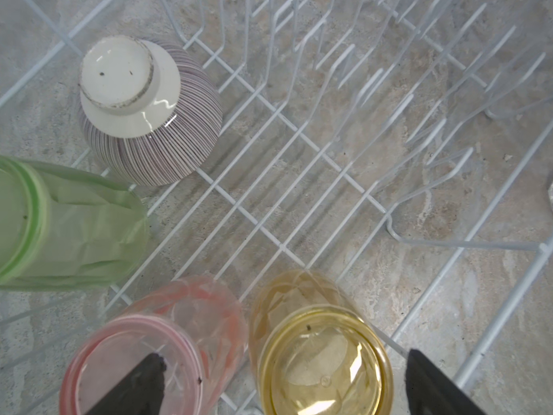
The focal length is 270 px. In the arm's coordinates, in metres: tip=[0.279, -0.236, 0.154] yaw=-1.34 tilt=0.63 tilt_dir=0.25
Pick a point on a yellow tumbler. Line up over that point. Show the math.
Yellow tumbler: pixel (321, 366)
Going straight down, the gripper lands at: (278, 343)
Error right in the picture ~ 0.021 m
Error up in the picture ~ -0.011 m
Picture right, in the arm's axes = (cos(yaw), sin(yaw)) = (cos(-1.34), sin(-1.34)) = (0.229, -0.973)
Picture up, in the arm's axes = (-sin(yaw), cos(yaw)) = (0.973, 0.229)
Move = error right * picture right + error up * picture up = 0.021 * (0.229, -0.973) + (-0.011) * (0.973, 0.229) = (-0.006, -0.023) m
Goal = tip + move = (0.279, -0.236) + (-0.006, -0.023) = (0.273, -0.259) m
Distance to move = sqrt((-0.006)**2 + (-0.023)**2) = 0.024 m
Lined up before the move (within 0.02 m)? 0.024 >= 0.02, so no
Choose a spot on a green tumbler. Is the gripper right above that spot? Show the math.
Green tumbler: pixel (9, 221)
Going straight down, the gripper lands at: (278, 343)
Error right in the picture ~ -0.131 m
Error up in the picture ~ 0.053 m
Picture right, in the arm's axes = (cos(yaw), sin(yaw)) = (cos(-1.34), sin(-1.34)) = (0.229, -0.973)
Picture up, in the arm's axes = (-sin(yaw), cos(yaw)) = (0.973, 0.229)
Move = error right * picture right + error up * picture up = -0.131 * (0.229, -0.973) + 0.053 * (0.973, 0.229) = (0.022, 0.140) m
Goal = tip + move = (0.279, -0.236) + (0.022, 0.140) = (0.301, -0.096) m
Distance to move = sqrt(0.022**2 + 0.140**2) = 0.142 m
Lined up (within 0.02 m)? 0.142 >= 0.02, so no
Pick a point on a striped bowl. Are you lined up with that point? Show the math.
Striped bowl: pixel (152, 122)
Going straight down, the gripper lands at: (278, 343)
Error right in the picture ~ -0.086 m
Error up in the picture ~ 0.123 m
Picture right, in the arm's axes = (cos(yaw), sin(yaw)) = (cos(-1.34), sin(-1.34)) = (0.229, -0.973)
Picture up, in the arm's axes = (-sin(yaw), cos(yaw)) = (0.973, 0.229)
Move = error right * picture right + error up * picture up = -0.086 * (0.229, -0.973) + 0.123 * (0.973, 0.229) = (0.100, 0.112) m
Goal = tip + move = (0.279, -0.236) + (0.100, 0.112) = (0.379, -0.124) m
Distance to move = sqrt(0.100**2 + 0.112**2) = 0.150 m
Lined up (within 0.02 m)? 0.150 >= 0.02, so no
